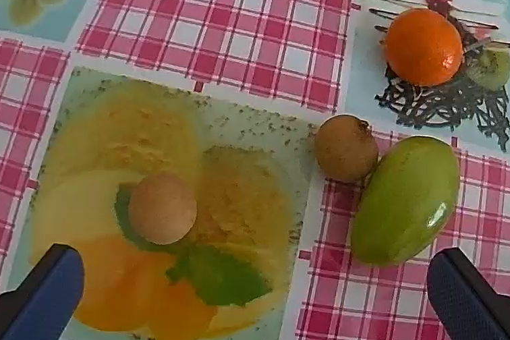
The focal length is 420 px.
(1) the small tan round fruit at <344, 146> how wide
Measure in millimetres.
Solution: Approximately 24 millimetres.
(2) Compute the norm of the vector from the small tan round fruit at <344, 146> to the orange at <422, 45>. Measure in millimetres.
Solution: Somewhere around 59 millimetres.
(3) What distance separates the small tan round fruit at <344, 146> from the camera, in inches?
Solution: Depth: 6.1 inches.
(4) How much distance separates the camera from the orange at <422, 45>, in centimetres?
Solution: 16.7 centimetres from the camera.
